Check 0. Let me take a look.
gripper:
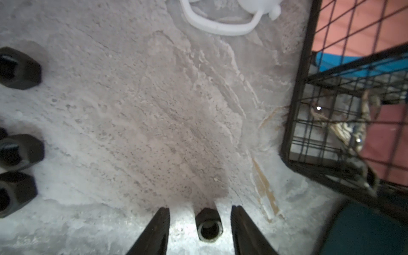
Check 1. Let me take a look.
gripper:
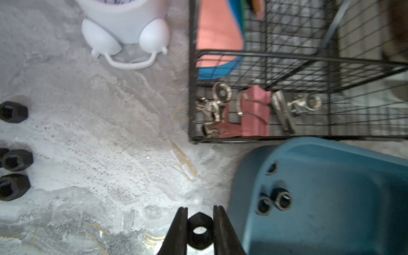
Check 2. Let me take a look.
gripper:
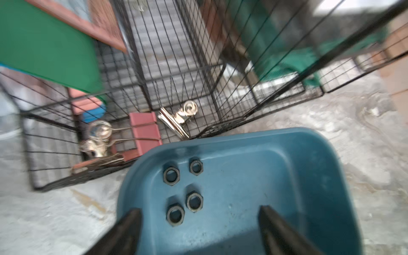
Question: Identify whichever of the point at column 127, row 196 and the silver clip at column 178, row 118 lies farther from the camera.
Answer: The silver clip at column 178, row 118

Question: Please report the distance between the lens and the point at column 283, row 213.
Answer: 20.5 cm

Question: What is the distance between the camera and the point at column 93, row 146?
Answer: 15.0 cm

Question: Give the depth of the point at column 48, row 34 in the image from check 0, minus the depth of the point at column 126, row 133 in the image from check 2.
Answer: -10.1 cm

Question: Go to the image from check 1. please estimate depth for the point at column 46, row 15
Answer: 14.8 cm

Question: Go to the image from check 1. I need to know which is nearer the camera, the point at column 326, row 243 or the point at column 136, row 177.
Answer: The point at column 136, row 177

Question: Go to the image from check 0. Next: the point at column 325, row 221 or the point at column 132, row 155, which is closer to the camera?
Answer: The point at column 132, row 155

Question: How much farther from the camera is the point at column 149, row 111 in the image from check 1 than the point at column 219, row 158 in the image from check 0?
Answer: 5.6 cm

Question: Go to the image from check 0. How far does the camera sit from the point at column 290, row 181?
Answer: 11.2 cm

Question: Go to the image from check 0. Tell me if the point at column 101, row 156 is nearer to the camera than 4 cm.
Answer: No

